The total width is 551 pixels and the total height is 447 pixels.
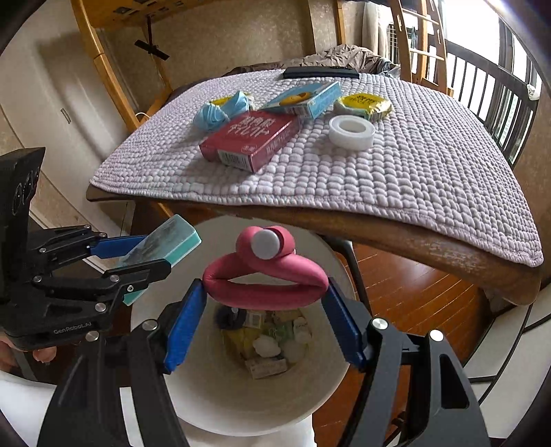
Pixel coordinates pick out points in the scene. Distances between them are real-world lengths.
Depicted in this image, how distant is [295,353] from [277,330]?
59 mm

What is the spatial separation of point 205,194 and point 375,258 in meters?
1.006

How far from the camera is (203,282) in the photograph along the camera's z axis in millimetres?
111

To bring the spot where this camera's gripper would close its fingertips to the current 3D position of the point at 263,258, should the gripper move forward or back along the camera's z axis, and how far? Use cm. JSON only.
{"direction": "back", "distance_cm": 3.6}

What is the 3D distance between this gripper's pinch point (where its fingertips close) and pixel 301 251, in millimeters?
126

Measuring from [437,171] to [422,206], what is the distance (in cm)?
6.3

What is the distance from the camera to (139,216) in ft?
4.773

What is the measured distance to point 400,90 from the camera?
281mm

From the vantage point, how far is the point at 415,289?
0.832 meters

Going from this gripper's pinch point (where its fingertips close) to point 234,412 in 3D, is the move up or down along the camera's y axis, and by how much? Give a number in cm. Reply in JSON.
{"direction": "down", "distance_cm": 18.9}

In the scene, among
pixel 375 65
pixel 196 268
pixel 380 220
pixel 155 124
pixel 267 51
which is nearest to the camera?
pixel 380 220

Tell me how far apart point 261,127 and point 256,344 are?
371mm

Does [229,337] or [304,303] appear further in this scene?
[229,337]

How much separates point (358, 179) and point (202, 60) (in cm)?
250.5

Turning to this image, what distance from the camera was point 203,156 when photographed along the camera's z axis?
0.763ft

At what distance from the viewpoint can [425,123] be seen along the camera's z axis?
207 mm

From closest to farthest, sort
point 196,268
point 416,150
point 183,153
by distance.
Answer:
point 416,150, point 183,153, point 196,268

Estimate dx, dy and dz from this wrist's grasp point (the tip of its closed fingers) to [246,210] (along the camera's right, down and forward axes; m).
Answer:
(-0.018, -0.055, 0.055)

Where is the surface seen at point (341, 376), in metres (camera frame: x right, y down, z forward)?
(0.072, 0.137, 0.158)

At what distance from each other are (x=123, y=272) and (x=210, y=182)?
12.1 centimetres

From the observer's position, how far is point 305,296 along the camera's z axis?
10.8 centimetres

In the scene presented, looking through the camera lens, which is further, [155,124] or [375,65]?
[375,65]

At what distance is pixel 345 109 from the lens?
218mm

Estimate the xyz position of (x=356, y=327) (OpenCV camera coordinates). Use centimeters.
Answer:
(3.6, 3.8, 7.2)

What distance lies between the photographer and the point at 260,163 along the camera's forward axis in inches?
7.62

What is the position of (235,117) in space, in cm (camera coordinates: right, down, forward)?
(-4.0, -15.1, 25.0)

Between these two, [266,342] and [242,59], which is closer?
[266,342]
